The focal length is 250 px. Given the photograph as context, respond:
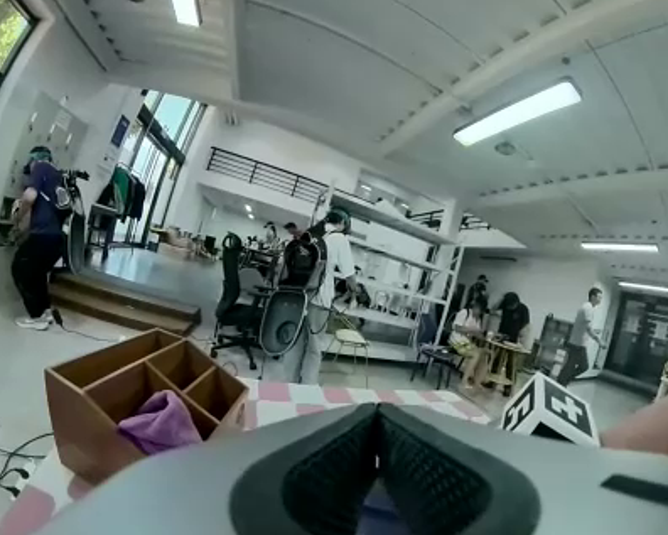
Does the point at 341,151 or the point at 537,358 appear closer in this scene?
the point at 341,151

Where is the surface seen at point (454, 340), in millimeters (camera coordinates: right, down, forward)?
(1591, 974, 3054)

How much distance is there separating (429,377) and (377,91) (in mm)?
3334

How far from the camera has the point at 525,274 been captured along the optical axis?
178.81 inches

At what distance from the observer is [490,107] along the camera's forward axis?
184.3cm

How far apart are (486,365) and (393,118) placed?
10.767 feet

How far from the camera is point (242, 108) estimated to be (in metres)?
2.83

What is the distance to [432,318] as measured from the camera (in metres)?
3.04

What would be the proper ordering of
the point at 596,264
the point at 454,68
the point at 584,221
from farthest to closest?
the point at 596,264 → the point at 584,221 → the point at 454,68

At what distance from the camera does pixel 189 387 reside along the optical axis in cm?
27.6

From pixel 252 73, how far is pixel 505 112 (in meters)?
2.51

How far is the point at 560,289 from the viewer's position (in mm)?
3942

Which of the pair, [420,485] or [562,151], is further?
[562,151]

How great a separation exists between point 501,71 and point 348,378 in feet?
9.69

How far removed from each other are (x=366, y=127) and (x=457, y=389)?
347.1 centimetres

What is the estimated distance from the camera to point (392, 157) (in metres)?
3.30

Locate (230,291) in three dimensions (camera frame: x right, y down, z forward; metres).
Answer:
(-0.945, 0.208, 2.274)

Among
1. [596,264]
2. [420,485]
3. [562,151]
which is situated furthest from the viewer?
[596,264]

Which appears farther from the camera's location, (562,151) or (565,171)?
(565,171)

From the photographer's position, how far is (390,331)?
11.862ft

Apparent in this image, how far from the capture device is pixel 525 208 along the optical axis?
10.471 ft

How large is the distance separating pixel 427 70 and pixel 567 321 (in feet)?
16.88

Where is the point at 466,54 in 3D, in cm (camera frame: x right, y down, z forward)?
(93.0, -164.0, 144.1)
